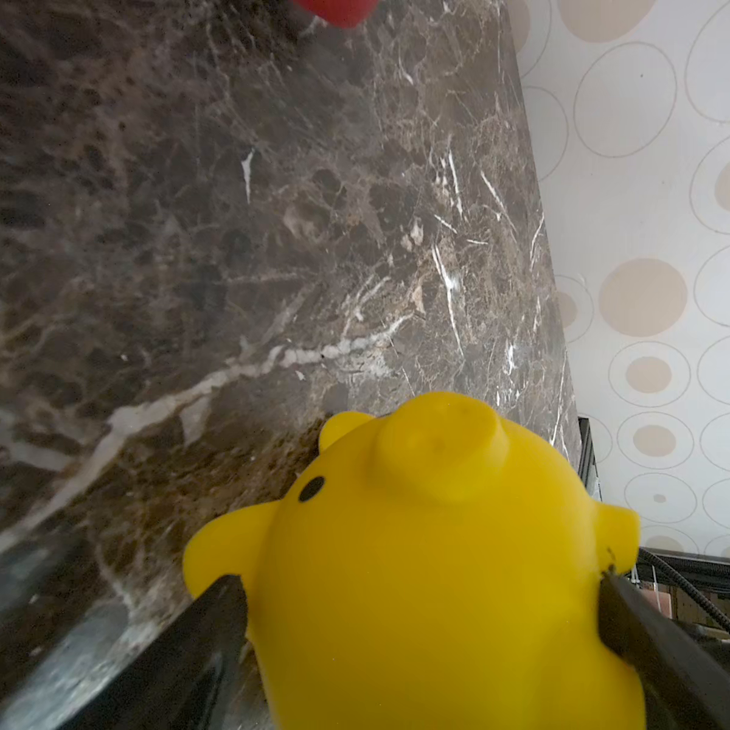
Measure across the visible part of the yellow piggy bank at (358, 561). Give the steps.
Physical size ≈ 11.3 cm
Edge pixels: (183, 561), (634, 561)
Apparent size = 634 - 183 = 451 px
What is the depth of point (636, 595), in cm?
8.4
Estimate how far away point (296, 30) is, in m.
0.161
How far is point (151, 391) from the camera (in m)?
0.109
